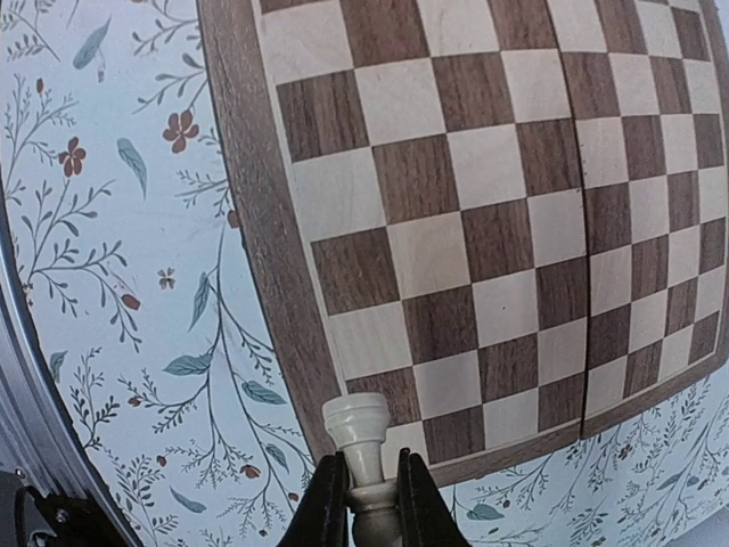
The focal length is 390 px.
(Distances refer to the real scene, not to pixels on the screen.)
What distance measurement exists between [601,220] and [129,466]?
30.1 centimetres

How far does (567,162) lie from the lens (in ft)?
0.478

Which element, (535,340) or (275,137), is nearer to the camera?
(275,137)

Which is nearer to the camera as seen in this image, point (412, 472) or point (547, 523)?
point (412, 472)

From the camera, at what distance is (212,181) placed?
0.526ft

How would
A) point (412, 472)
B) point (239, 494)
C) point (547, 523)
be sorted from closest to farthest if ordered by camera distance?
point (412, 472) < point (239, 494) < point (547, 523)

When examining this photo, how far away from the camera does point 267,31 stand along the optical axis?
12.5 cm

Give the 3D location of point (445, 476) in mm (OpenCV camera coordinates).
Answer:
(42, 108, 182)

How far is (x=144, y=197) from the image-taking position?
159 millimetres

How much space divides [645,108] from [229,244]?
8.20 inches

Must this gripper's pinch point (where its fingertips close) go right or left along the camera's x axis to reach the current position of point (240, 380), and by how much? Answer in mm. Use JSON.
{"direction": "left", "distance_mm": 65}

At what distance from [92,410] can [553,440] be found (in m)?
0.267

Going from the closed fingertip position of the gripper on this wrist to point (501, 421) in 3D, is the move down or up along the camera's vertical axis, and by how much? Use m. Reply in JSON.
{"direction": "down", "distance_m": 0.022}

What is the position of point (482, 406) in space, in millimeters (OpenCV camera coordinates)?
(55, 64, 172)

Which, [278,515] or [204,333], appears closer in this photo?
[204,333]

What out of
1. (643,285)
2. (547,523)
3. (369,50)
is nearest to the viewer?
(369,50)

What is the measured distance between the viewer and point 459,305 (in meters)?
0.157

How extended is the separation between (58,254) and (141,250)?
0.180ft

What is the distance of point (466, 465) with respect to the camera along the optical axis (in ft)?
0.592

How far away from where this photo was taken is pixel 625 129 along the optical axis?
144 mm

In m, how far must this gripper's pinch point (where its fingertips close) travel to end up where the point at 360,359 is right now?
0.069

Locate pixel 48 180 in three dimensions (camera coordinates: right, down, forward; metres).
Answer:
(-0.164, -0.047, 0.150)

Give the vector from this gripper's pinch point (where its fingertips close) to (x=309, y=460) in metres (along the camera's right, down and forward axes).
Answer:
(-0.034, 0.055, 0.108)

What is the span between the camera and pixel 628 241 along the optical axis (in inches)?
6.20

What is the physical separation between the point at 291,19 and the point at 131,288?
14.3 centimetres

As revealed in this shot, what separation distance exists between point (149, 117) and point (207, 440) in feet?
0.563

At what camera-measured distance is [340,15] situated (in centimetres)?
12.5
